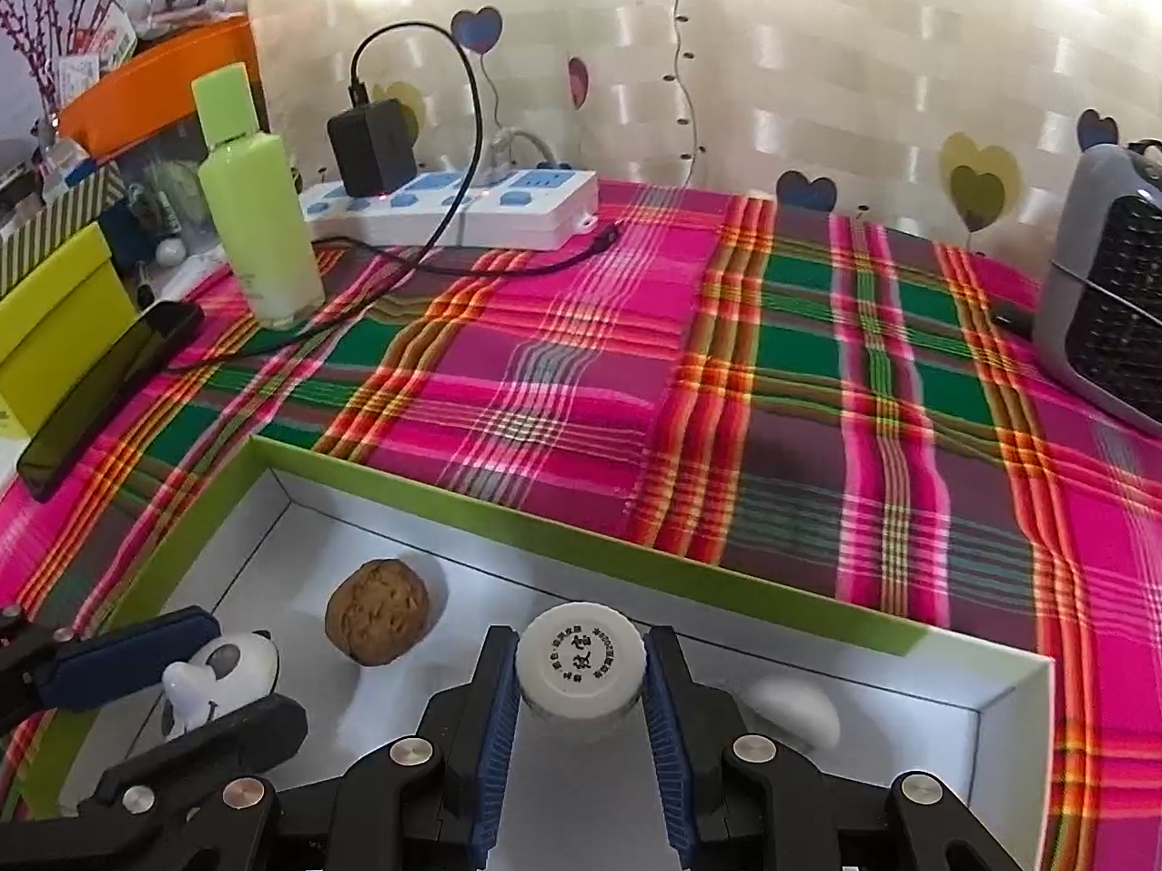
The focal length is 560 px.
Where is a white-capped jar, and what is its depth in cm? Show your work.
Pixel: (580, 660)
Opposite edges: (516, 661), (646, 661)
Apparent size = 646 − 516 = 130 px
Actual size ≈ 2.6 cm
Distance = focal length × actual size ÷ apparent size = 560 × 2.6 ÷ 130 = 11.2 cm
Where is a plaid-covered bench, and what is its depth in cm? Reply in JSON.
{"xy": [762, 403], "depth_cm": 20.0}
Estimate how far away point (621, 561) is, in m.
0.130
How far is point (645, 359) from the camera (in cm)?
22.2
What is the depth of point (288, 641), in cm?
15.3
